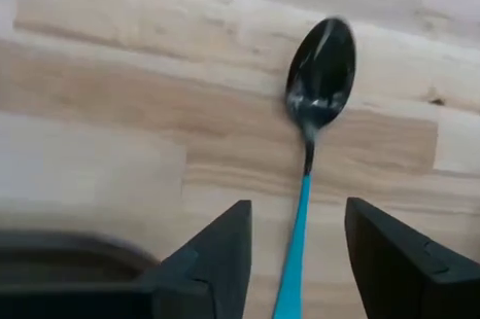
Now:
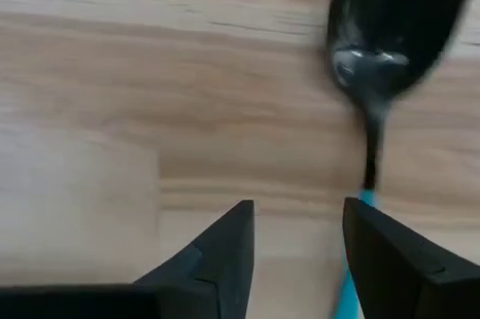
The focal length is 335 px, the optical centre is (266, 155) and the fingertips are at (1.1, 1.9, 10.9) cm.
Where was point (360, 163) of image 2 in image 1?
[302, 162]
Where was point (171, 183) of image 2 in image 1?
[193, 167]
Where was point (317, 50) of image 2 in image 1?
[280, 99]
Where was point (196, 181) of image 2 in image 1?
[207, 167]
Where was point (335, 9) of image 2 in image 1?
[291, 76]
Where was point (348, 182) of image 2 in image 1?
[295, 173]
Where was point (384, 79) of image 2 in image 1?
[315, 115]
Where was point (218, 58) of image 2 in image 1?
[227, 98]
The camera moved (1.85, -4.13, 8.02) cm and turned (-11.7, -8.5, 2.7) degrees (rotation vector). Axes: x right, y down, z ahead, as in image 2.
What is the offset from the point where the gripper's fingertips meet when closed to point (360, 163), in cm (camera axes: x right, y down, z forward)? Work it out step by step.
Same point in image 1: (302, 162)
Lens distortion: small
Without the rotation = (302, 162) rotated by (11.7, 8.5, -2.7) degrees = (353, 89)
Parallax in y = 89 - 163 = -74 px
Pixels from centre = 89 - 155 = -66 px
Depth = (focal length * move down - pixels from centre * move ahead) / parallax = (335 * (-4.13) - (-66) * 8.02) / (-74) = (-1383.55 - (-529.32)) / (-74) = -854.23 / (-74) = 11.5 cm
Right of the camera = (x - centre x) * depth / focal length = (360 - 266) * 11.5 / 335 = 3.2 cm
Down from the camera = (y - centre y) * depth / focal length = (163 - 155) * 11.5 / 335 = 0.3 cm
From the fingertips = (right, down, depth) - fingertips = (3.2, 0.3, 11.5) - (1.1, 1.9, 10.9) = (2.1, -1.6, 0.6) cm
Would closing now pinch that exact spot? maybe
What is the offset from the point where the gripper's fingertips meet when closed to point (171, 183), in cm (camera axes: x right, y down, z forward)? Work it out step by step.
Same point in image 1: (193, 167)
Lens distortion: small
Without the rotation = (193, 167) rotated by (11.7, 8.5, -2.7) degrees = (242, 101)
Parallax in y = 101 - 183 = -82 px
Pixels from centre = 101 - 155 = -54 px
Depth = (focal length * move down - pixels from centre * move ahead) / parallax = (335 * (-4.13) - (-54) * 8.02) / (-82) = (-1383.55 - (-433.08)) / (-82) = -950.47 / (-82) = 11.6 cm
Right of the camera = (x - centre x) * depth / focal length = (171 - 266) * 11.6 / 335 = -3.3 cm
Down from the camera = (y - centre y) * depth / focal length = (183 - 155) * 11.6 / 335 = 1.0 cm
From the fingertips = (right, down, depth) - fingertips = (-3.3, 1.0, 11.6) - (1.1, 1.9, 10.9) = (-4.4, -0.9, 0.7) cm
Would closing now pinch that exact spot? maybe
